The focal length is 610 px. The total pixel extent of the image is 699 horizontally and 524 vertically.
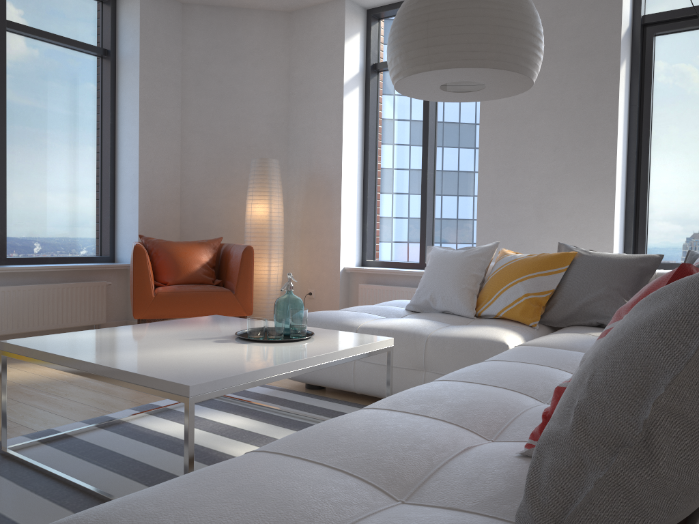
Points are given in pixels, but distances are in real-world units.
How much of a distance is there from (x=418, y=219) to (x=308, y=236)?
3.39 ft

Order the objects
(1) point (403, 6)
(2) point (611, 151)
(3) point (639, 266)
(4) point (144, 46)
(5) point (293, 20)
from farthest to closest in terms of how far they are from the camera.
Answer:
(5) point (293, 20) → (4) point (144, 46) → (2) point (611, 151) → (3) point (639, 266) → (1) point (403, 6)

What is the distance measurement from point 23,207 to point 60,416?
8.97ft

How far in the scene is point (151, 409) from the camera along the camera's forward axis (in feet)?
9.42

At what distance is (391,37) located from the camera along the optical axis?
2.29 metres

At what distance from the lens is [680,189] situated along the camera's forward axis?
14.1 ft

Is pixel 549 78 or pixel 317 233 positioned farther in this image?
pixel 317 233

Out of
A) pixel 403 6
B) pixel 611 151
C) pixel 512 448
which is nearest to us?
pixel 512 448

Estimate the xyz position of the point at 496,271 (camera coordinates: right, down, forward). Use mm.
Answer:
(831, 52, 3421)

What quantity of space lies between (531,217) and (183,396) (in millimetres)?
3365

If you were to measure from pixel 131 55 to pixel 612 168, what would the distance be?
160 inches

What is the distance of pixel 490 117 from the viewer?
4.61 metres

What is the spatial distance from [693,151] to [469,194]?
1694 millimetres

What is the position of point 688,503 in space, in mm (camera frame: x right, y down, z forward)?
(400, 285, 715)

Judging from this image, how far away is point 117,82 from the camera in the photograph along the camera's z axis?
5.42 metres

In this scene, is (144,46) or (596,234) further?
(144,46)

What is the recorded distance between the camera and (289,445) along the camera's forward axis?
1281 mm

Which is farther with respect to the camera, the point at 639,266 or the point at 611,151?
the point at 611,151

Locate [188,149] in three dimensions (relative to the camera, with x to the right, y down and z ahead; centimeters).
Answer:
(-150, -105, 564)

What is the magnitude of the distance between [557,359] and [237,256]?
9.66 feet

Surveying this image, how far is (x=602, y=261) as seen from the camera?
10.3ft

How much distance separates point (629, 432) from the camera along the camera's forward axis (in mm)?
692

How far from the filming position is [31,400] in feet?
10.2
